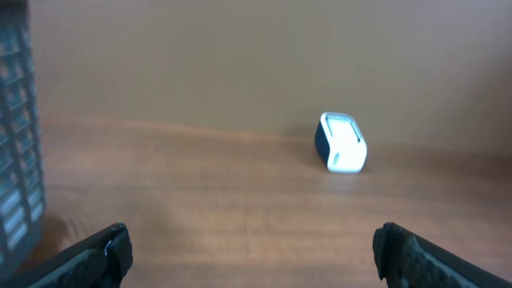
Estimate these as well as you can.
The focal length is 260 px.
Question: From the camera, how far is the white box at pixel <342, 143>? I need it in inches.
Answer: Approximately 21.8 inches.

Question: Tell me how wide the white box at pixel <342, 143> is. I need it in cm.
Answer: Approximately 11.0 centimetres.

